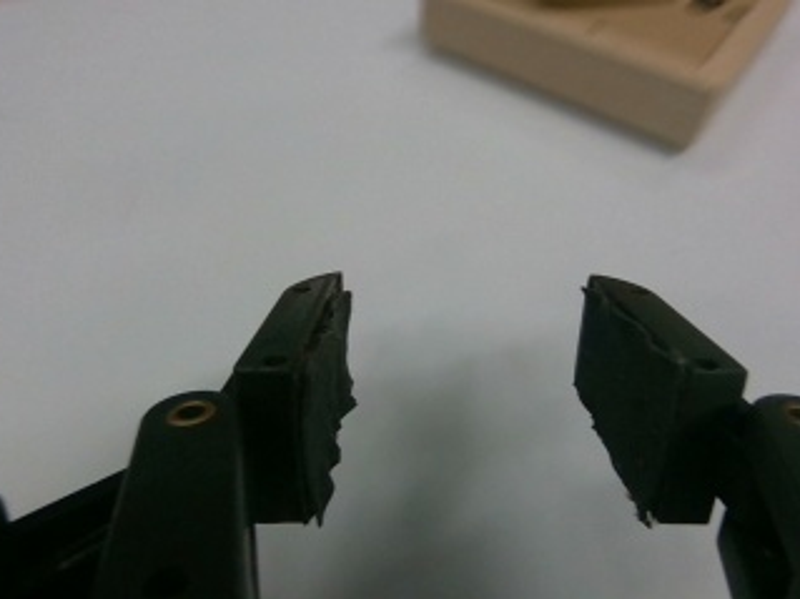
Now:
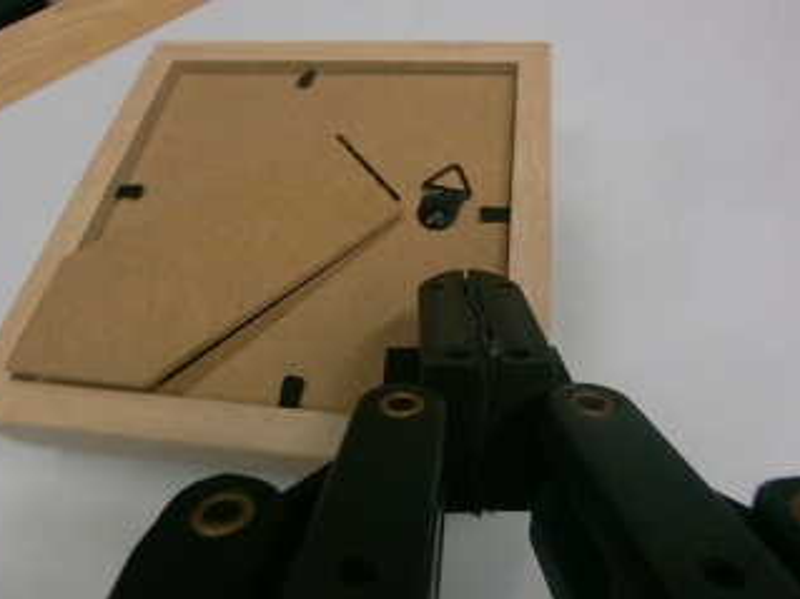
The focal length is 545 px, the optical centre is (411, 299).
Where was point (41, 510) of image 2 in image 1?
[441, 113]
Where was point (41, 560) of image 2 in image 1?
[442, 131]
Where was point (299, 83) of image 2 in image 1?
out of view
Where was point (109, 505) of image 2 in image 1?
[483, 120]
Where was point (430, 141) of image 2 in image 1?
out of view
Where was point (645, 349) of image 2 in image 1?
out of view
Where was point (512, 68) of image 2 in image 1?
out of view
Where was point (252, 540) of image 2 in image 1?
on the gripper
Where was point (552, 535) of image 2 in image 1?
on the gripper
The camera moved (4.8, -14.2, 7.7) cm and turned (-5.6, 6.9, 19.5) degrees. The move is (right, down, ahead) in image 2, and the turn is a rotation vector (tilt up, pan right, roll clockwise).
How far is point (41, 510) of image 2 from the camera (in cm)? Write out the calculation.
In image 1: (441, 113)
Lens distortion: small
Corrected for the turn = (441, 113) rotated by (5.6, -6.9, -19.5) degrees = (300, 63)
Disparity in y = 63 - 510 = -447 px
Pixels from centre = 63 - 299 = -236 px
Depth = (focal length * move down - pixels from centre * move ahead) / disparity = (545 * (-14.2) - (-236) * 7.7) / (-447) = (-7739 - (-1817.2)) / (-447) = -5921.8 / (-447) = 13.2 cm
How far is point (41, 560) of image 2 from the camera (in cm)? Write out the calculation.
In image 1: (442, 131)
Lens distortion: small
Corrected for the turn = (442, 131) rotated by (5.6, -6.9, -19.5) degrees = (308, 81)
Disparity in y = 81 - 560 = -479 px
Pixels from centre = 81 - 299 = -218 px
Depth = (focal length * move down - pixels from centre * move ahead) / disparity = (545 * (-14.2) - (-218) * 7.7) / (-479) = (-7739 - (-1678.6)) / (-479) = -6060.4 / (-479) = 12.7 cm
